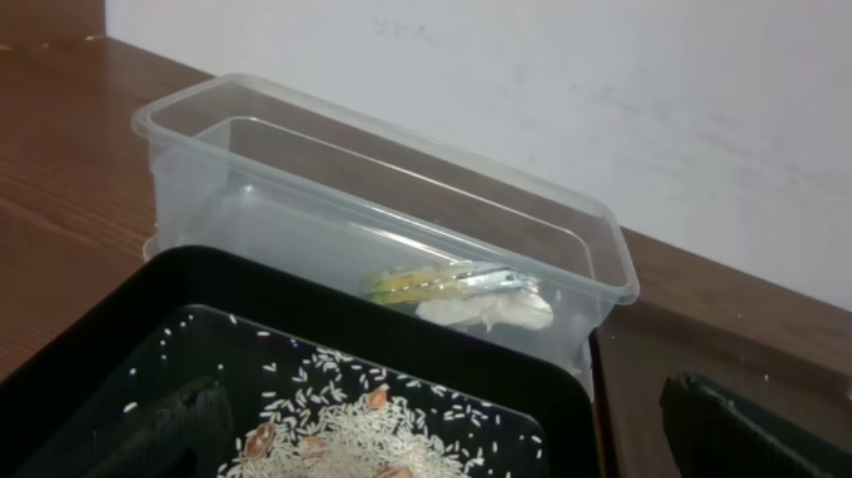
Question: I need to center on the black tray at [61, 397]. Shift left or right? Tell me briefly.
Answer: Left!

Question: How far forward along the approach axis does the black tray sit relative to the gripper's fingertips? Measure in millimetres. Tell me briefly.
Answer: Roughly 88 mm ahead of the tips.

